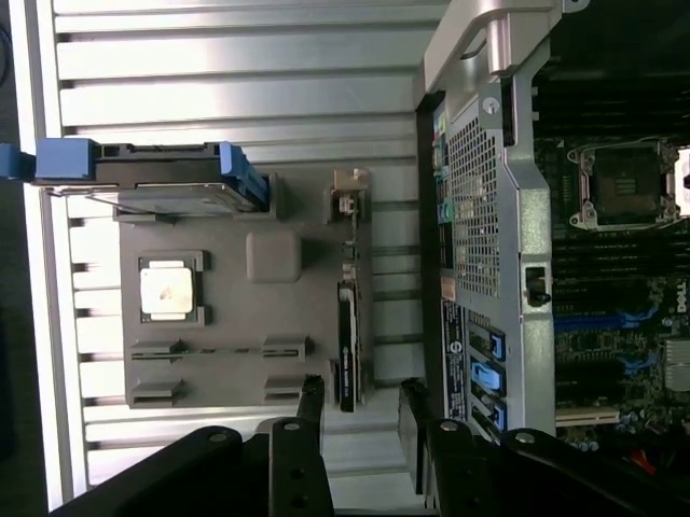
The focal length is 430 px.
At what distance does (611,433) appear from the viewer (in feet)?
1.20

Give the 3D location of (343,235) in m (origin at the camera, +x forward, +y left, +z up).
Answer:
(0.373, 0.001, 0.025)

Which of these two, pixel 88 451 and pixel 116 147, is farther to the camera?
pixel 88 451

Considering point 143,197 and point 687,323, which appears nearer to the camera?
point 143,197

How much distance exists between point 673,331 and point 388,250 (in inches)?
10.28

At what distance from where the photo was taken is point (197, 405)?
37.1cm

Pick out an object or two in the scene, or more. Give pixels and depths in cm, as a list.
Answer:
- gpu (347,345): 30.0 cm

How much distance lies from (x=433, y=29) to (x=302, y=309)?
0.27 meters

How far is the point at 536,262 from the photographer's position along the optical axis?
0.697ft

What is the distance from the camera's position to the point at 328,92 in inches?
14.75

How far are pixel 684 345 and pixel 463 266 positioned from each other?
227 millimetres

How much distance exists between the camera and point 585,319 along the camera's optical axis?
1.177 ft

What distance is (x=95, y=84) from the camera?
1.211 ft

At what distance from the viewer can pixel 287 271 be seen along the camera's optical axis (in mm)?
231

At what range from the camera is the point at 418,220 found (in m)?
0.38

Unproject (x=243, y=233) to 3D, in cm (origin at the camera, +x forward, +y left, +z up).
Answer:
(36.9, 8.8, 2.6)

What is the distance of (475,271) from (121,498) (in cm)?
24.2

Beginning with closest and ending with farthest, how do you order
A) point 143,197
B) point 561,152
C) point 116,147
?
point 116,147 → point 143,197 → point 561,152
